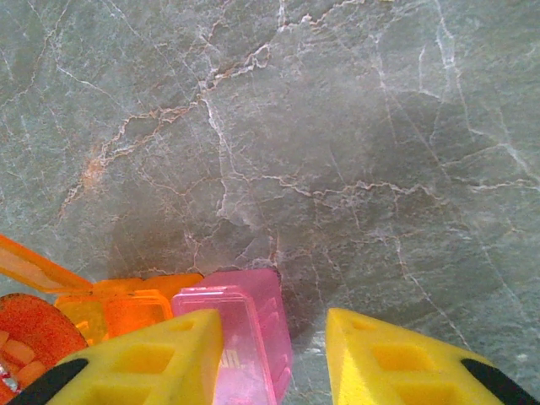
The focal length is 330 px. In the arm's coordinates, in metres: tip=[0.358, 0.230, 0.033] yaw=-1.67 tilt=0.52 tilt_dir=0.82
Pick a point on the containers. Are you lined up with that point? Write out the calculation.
Containers: pixel (210, 296)
Spot straight below the gripper: (274, 323)
Gap right in the picture ≈ -0.016 m
Gap up in the picture ≈ 0.007 m
Picture right, in the arm's axes = (cos(yaw), sin(yaw)) = (cos(-1.67), sin(-1.67)) = (-0.099, -0.995)
Picture up, in the arm's axes = (-sin(yaw), cos(yaw)) = (0.995, -0.099)
Move = gap right * picture right + gap up * picture up = -0.016 * (-0.099, -0.995) + 0.007 * (0.995, -0.099) = (0.009, 0.015) m
Goal = tip + move = (0.358, 0.230) + (0.009, 0.015) = (0.367, 0.245) m
Distance to move = sqrt(0.009^2 + 0.015^2) = 0.017 m
Lined up (within 0.02 m)? 0.017 < 0.02, so yes
